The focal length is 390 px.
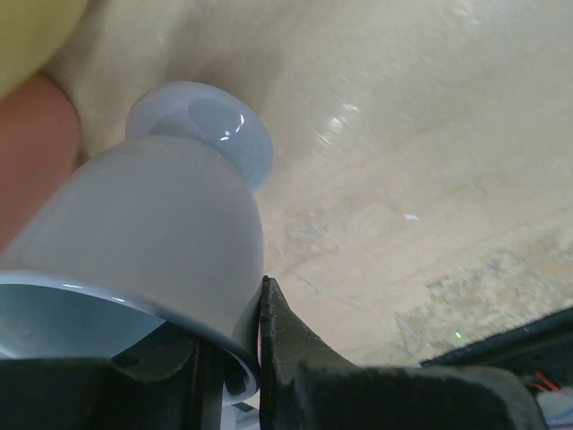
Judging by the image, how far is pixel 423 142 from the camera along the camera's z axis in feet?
0.66

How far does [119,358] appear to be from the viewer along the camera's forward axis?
71 millimetres

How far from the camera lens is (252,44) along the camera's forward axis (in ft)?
0.57

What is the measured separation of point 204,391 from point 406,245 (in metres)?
0.19

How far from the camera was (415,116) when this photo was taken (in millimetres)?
192

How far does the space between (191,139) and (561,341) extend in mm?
304

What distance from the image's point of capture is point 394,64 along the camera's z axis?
0.579 feet

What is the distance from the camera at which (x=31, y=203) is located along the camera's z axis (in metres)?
0.16

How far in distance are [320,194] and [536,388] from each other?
25.8 cm

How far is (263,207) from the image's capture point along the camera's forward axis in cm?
23.6

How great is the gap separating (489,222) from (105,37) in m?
0.23

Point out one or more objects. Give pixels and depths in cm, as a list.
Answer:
- pale grey footed cup (148, 232): 9.1 cm

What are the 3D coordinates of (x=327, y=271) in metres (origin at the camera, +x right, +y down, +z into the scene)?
(0.028, 0.040, 0.271)

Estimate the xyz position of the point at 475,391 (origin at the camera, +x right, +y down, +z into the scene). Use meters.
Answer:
(0.016, 0.015, 0.033)

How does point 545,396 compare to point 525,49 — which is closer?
point 525,49

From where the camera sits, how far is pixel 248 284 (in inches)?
4.36

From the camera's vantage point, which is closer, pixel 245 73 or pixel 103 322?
pixel 103 322

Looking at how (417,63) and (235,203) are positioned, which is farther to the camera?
(417,63)
